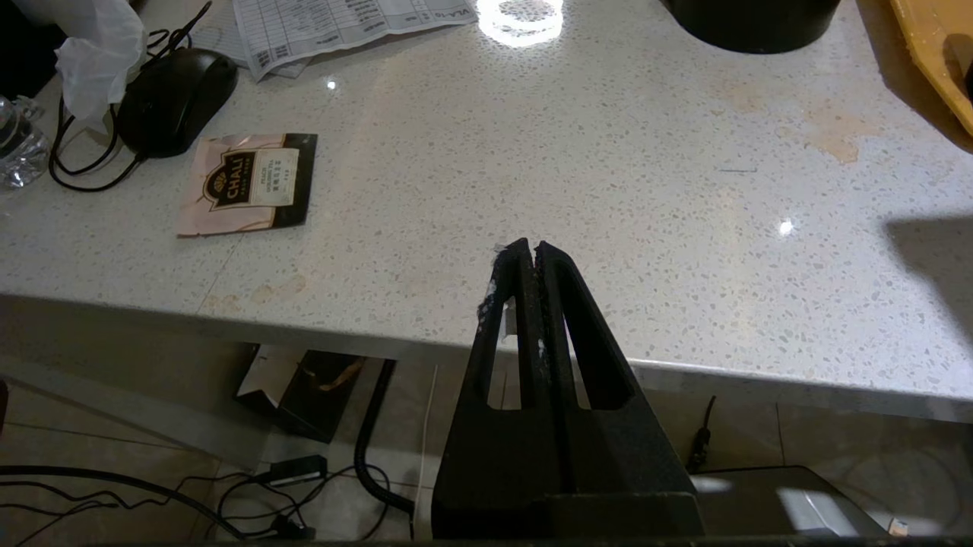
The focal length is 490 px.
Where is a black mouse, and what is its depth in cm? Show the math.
Pixel: (180, 90)
Endpoints: (132, 149), (210, 51)
Span in pixels = √((210 − 132)² + (149 − 51)²) = 125 px
Real span ≈ 11.0 cm
Depth = focal length × real span ÷ span in pixels = 490 × 11.0 ÷ 125 = 43.1 cm
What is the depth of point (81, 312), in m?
0.356
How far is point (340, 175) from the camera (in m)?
0.376
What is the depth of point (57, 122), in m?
0.440
